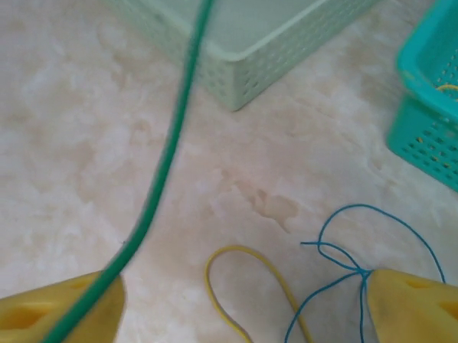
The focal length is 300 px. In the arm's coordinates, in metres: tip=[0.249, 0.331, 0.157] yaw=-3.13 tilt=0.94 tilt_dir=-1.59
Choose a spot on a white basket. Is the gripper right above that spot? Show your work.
White basket: at (246, 35)
Going straight down, the gripper lands at: (237, 310)
Offset right in the picture ≈ 0.008 m
Offset up in the picture ≈ 0.289 m
Picture right, in the arm's axes = (cos(yaw), sin(yaw)) = (cos(-3.13), sin(-3.13)) = (-1.000, -0.012)
Picture up, in the arm's axes = (-sin(yaw), cos(yaw)) = (0.012, -1.000)
Move = offset right × picture right + offset up × picture up = 0.008 × (-1.000, -0.012) + 0.289 × (0.012, -1.000) = (-0.005, -0.289) m
New position = tip + move = (0.249, 0.331) + (-0.005, -0.289) = (0.244, 0.042) m
Distance to move = √((-0.005)² + (-0.289)²) = 0.289 m
Lined up (within 0.02 m)? 0.289 ≥ 0.02, so no
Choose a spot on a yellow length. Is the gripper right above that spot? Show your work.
Yellow length: at (232, 248)
Going straight down, the gripper lands at: (237, 310)
Offset right in the picture ≈ -0.003 m
Offset up in the picture ≈ 0.046 m
Picture right, in the arm's axes = (cos(yaw), sin(yaw)) = (cos(-3.13), sin(-3.13)) = (-1.000, -0.012)
Picture up, in the arm's axes = (-sin(yaw), cos(yaw)) = (0.012, -1.000)
Move = offset right × picture right + offset up × picture up = -0.003 × (-1.000, -0.012) + 0.046 × (0.012, -1.000) = (0.004, -0.046) m
New position = tip + move = (0.249, 0.331) + (0.004, -0.046) = (0.253, 0.285) m
Distance to move = √(0.004² + (-0.046)²) = 0.046 m
Lined up (within 0.02 m)? 0.046 ≥ 0.02, so no
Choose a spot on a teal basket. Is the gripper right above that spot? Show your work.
Teal basket: at (440, 133)
Going straight down, the gripper lands at: (237, 310)
Offset right in the picture ≈ 0.148 m
Offset up in the picture ≈ 0.115 m
Picture right, in the arm's axes = (cos(yaw), sin(yaw)) = (cos(-3.13), sin(-3.13)) = (-1.000, -0.012)
Picture up, in the arm's axes = (-sin(yaw), cos(yaw)) = (0.012, -1.000)
Move = offset right × picture right + offset up × picture up = 0.148 × (-1.000, -0.012) + 0.115 × (0.012, -1.000) = (-0.147, -0.117) m
New position = tip + move = (0.249, 0.331) + (-0.147, -0.117) = (0.102, 0.214) m
Distance to move = √((-0.147)² + (-0.117)²) = 0.188 m
Lined up (within 0.02 m)? 0.188 ≥ 0.02, so no
